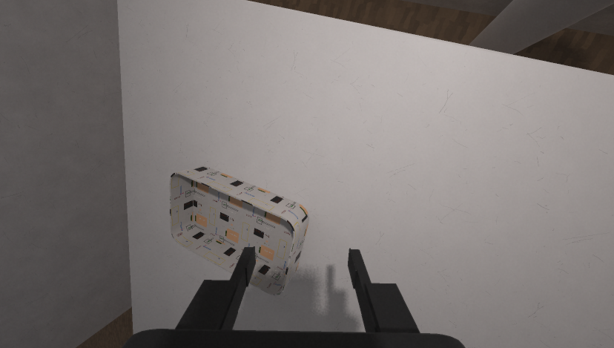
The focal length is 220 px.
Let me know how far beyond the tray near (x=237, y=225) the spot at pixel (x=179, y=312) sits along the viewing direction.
about 0.139 m
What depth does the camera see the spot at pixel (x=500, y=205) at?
about 0.207 m
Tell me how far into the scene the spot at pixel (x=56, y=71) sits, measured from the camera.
about 0.465 m
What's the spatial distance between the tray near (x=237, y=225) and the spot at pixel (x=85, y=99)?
about 0.510 m
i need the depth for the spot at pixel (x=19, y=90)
about 0.431 m
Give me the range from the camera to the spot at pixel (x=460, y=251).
about 0.231 m
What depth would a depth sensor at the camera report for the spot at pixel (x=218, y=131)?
about 0.314 m
